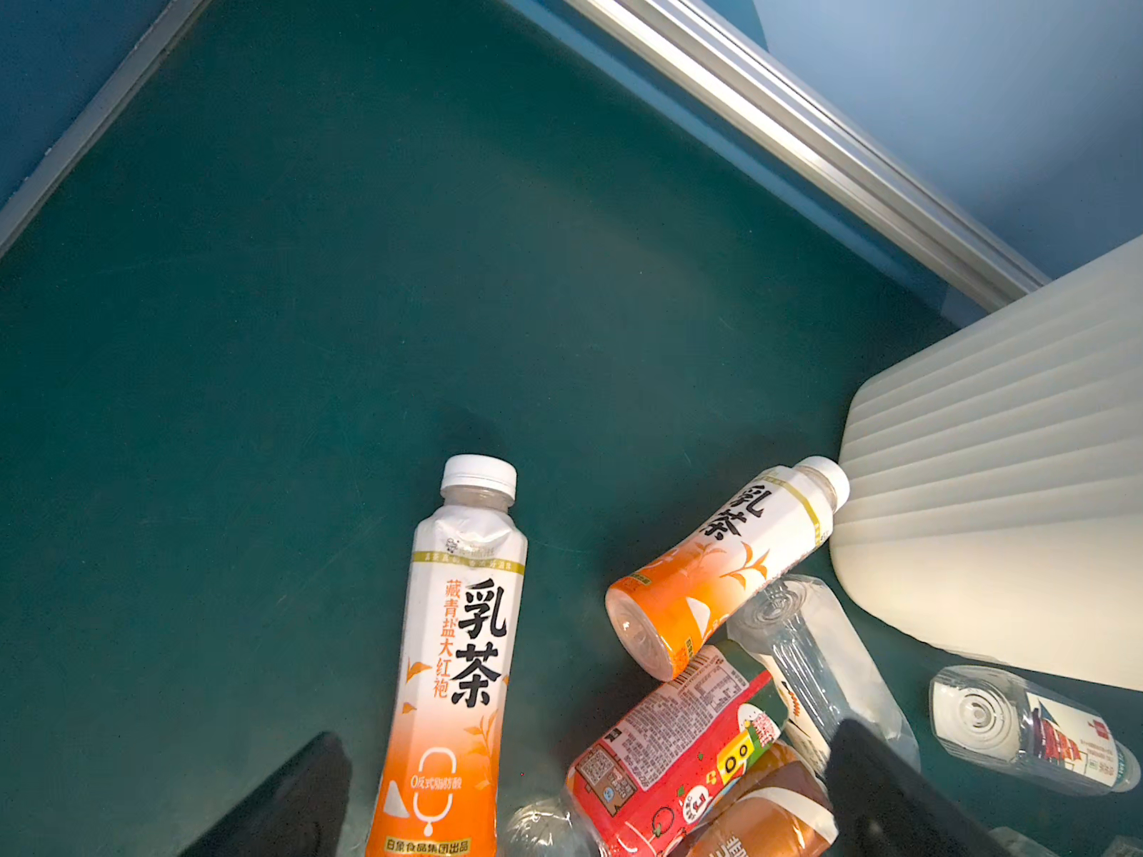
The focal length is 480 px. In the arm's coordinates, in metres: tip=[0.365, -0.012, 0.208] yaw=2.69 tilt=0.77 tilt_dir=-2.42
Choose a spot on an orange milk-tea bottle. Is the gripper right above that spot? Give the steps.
Orange milk-tea bottle: at (456, 652)
Where the gripper would land: (471, 652)
Offset right in the image ≈ -0.007 m
Offset up in the image ≈ 0.001 m
Image right, in the arm's axes = (cos(yaw), sin(yaw)) = (cos(2.69), sin(2.69)) = (-0.900, 0.436)
Image up, in the arm's axes = (-sin(yaw), cos(yaw)) = (-0.436, -0.900)
Move = offset right × image right + offset up × image up = -0.007 × (-0.900, 0.436) + 0.001 × (-0.436, -0.900) = (0.006, -0.004) m
Goal = tip + move = (0.365, -0.012) + (0.006, -0.004) = (0.371, -0.016) m
Length of the move = √(0.006² + (-0.004)²) = 0.007 m
Lined up (within 0.02 m)? 0.007 < 0.02, so yes
